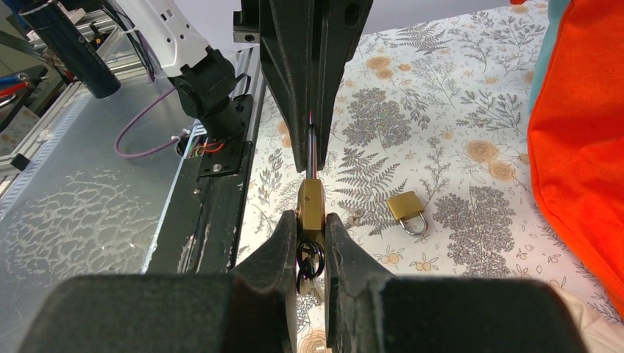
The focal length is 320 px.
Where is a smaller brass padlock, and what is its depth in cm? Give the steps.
Pixel: (406, 207)
Endpoints: (397, 220), (423, 207)
Size in the image = √((423 - 397)² + (220 - 207)²) = 29 px
Real size ≈ 3.6 cm
Distance = focal length · real size / size in the image = 320 · 3.6 / 29 = 39.7 cm
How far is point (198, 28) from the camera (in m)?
0.733
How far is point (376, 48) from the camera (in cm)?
64.4
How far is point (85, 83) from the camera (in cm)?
74.4
